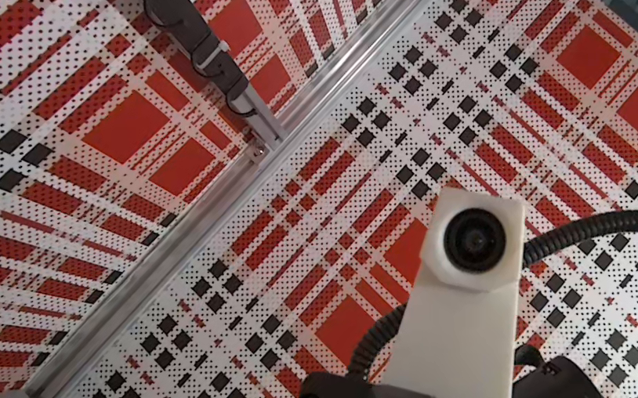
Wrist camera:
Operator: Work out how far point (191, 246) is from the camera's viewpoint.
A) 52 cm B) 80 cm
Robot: B)
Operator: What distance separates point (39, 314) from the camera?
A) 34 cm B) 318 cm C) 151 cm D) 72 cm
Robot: D)
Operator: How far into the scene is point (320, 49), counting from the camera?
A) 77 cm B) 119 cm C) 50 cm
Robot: A)
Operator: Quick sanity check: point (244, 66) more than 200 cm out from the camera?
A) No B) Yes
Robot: A)
